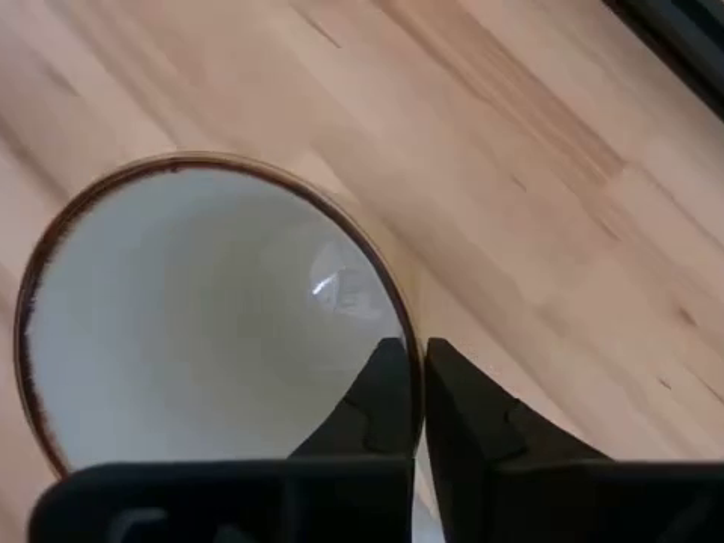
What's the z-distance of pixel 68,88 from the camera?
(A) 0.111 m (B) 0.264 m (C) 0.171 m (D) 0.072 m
B
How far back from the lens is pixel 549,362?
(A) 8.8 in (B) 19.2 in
A
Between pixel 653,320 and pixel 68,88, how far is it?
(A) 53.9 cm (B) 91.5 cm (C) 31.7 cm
C
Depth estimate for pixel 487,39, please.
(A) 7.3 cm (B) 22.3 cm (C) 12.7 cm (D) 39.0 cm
B
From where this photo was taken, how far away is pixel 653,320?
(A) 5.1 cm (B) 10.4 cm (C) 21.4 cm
C
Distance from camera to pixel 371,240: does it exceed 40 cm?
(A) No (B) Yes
A
